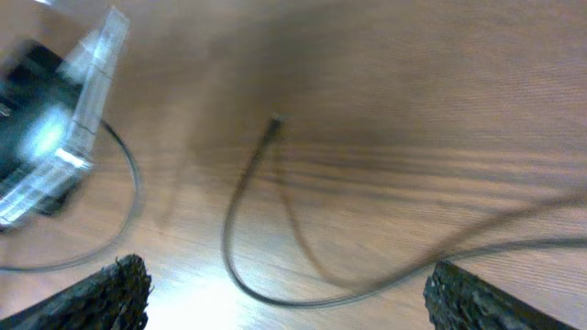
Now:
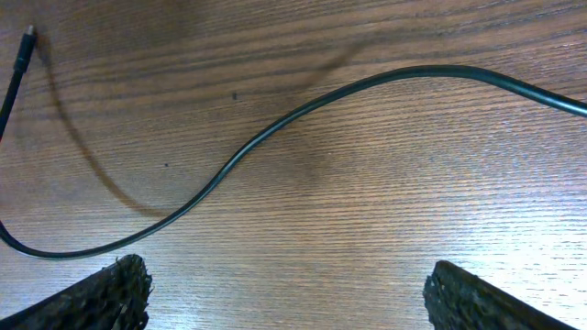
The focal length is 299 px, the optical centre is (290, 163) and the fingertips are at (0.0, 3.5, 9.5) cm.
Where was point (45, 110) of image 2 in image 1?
[269, 173]
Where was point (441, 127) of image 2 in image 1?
out of view
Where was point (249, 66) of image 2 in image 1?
[464, 181]
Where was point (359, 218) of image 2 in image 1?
out of view
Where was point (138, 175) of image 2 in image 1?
[331, 246]
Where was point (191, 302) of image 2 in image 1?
out of view
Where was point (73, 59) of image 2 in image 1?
[301, 141]
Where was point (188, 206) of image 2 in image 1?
[376, 291]
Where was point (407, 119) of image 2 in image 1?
out of view
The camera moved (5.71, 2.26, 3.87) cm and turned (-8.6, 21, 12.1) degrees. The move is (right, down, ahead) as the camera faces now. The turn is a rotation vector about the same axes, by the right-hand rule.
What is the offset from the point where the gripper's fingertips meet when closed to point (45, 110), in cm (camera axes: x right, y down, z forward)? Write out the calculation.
Same point in image 1: (269, 173)
Lens distortion: small
Without the rotation = (269, 173) rotated by (8.6, -21, -12.1) degrees = (149, 144)
Shift in x = 149 - 45 = 104 px
Pixels from centre = 149 - 290 = -141 px
Depth = (focal length × move right - pixels from centre × move ahead) / shift = (299 × 5.71 - (-141) × 3.87) / 104 = (1707.29 - (-545.67)) / 104 = 2252.96 / 104 = 21.7 cm
Right of the camera ≈ -18.1 cm
Down from the camera ≈ -4.0 cm
Offset = (right, down, depth) - fingertips = (-18.1, -4.0, 21.7) - (0.0, 3.5, 9.5) = (-18.1, -7.5, 12.2) cm
Would the fingertips close on that exact spot? no
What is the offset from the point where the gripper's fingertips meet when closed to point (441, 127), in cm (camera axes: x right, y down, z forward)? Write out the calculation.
Same point in image 1: out of view, so can't triangulate
Estimated depth ≈ 15.2 cm
Right of the camera = (x - centre x) × depth / focal length = (441 - 290) × 15.2 / 299 = 7.7 cm
Down from the camera = (y - centre y) × depth / focal length = (127 - 163) × 15.2 / 299 = -1.8 cm
Offset = (right, down, depth) - fingertips = (7.7, -1.8, 15.2) - (0.0, 3.5, 9.5) = (7.7, -5.3, 5.7) cm
Would the fingertips close on that exact spot? no
